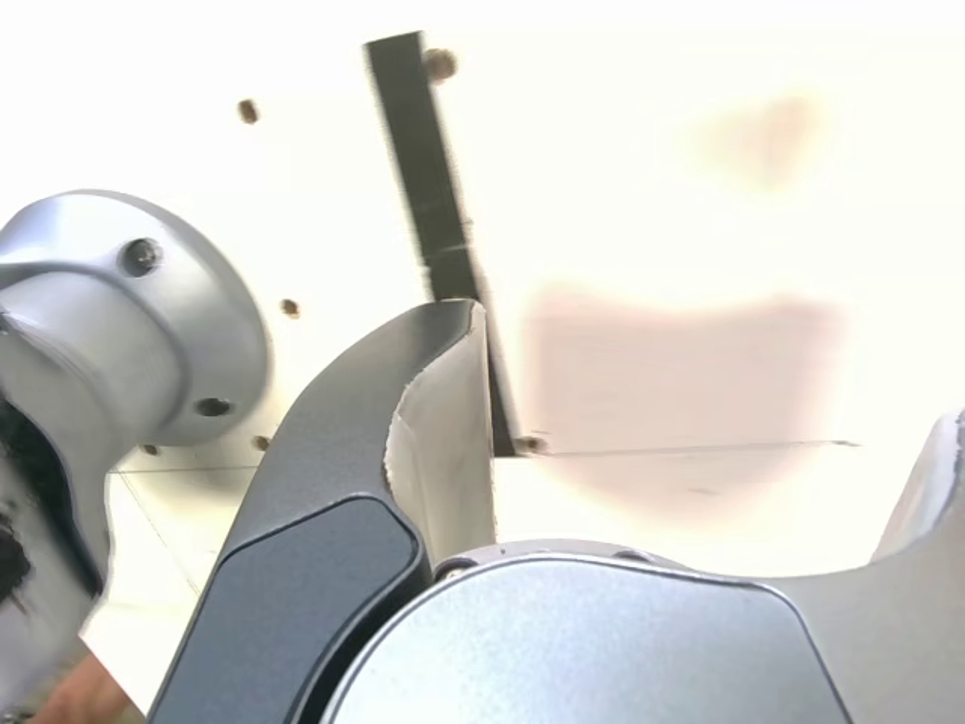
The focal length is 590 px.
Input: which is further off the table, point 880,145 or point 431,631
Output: point 431,631
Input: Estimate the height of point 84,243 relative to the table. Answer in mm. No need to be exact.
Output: 20
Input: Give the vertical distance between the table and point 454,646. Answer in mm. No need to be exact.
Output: 149
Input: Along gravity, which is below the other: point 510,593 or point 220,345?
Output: point 220,345
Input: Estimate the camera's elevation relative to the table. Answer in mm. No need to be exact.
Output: 181
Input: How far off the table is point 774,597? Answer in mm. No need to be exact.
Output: 142
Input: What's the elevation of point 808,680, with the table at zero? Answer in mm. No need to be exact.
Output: 149
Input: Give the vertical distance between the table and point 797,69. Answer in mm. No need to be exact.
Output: 0
